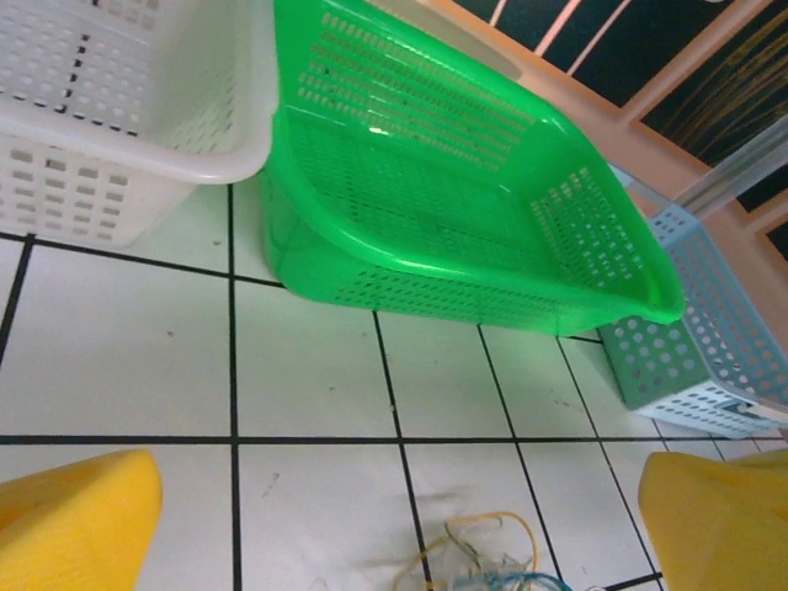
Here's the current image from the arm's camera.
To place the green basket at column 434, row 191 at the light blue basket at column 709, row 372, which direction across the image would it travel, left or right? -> right
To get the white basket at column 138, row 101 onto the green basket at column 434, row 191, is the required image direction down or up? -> down
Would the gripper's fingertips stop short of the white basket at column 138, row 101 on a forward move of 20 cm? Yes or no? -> yes
